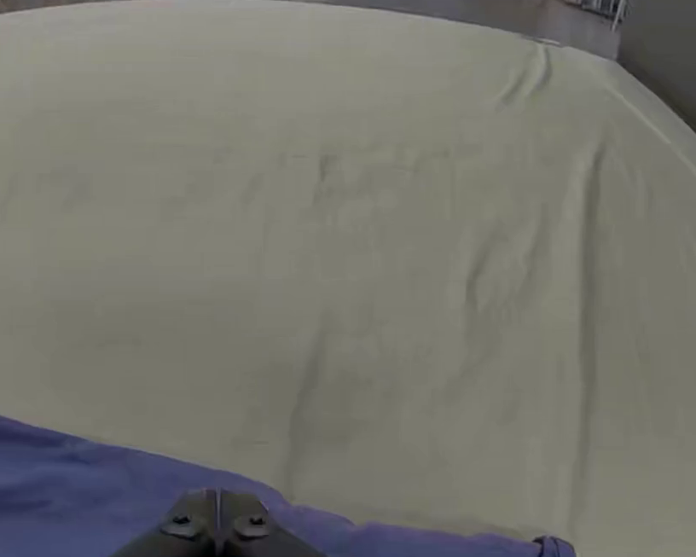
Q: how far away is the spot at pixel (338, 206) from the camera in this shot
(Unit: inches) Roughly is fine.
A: approximately 19 in
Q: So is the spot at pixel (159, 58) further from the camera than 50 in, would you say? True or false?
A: false
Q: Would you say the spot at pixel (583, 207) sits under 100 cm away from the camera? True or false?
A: true
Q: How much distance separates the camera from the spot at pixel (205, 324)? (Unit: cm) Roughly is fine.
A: approximately 36 cm
